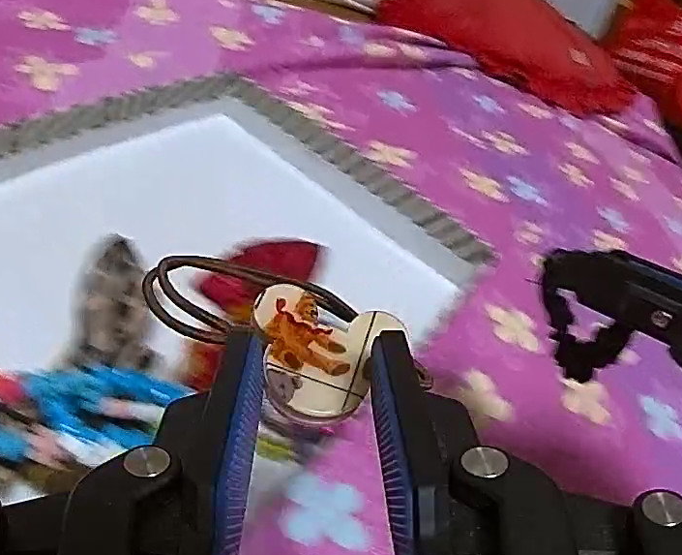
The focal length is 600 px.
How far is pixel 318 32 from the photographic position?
0.603 m

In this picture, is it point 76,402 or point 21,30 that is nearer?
point 76,402

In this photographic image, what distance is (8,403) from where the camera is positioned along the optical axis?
0.585 ft

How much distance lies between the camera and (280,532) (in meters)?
0.221

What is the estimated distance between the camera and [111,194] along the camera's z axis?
0.318m

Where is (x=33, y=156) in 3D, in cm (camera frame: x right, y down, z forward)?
(-17.2, -6.4, 29.6)

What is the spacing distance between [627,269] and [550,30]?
742 millimetres

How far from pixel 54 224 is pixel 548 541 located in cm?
28.5

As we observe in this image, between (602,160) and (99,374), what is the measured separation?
2.103ft

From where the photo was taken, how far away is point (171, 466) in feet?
0.260

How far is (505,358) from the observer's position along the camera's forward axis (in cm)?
34.6

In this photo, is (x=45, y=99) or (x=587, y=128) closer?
(x=45, y=99)

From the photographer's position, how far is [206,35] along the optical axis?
0.510 meters

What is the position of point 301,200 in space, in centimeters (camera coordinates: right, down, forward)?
(-2.6, -4.9, 38.1)

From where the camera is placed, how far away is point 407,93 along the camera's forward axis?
59.2 cm

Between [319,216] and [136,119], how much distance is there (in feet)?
0.435

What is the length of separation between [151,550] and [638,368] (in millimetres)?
397

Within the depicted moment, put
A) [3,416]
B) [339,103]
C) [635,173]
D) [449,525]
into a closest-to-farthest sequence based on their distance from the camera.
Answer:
1. [449,525]
2. [3,416]
3. [339,103]
4. [635,173]

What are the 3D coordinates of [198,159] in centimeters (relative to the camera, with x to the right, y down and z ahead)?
(-9.1, -7.5, 37.0)

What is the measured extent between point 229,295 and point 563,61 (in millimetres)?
679

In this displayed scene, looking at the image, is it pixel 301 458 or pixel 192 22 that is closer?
pixel 301 458

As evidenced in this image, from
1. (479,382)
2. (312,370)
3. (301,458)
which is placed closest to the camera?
(312,370)

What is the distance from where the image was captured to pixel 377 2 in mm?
870
